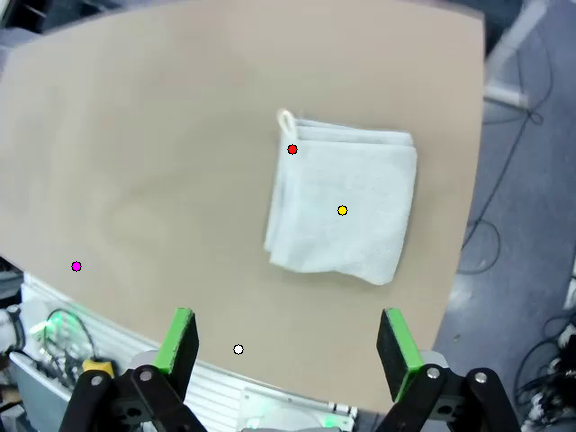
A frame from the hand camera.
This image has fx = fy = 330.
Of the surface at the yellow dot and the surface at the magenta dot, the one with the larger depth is the surface at the magenta dot.
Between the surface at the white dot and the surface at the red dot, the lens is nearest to the surface at the red dot.
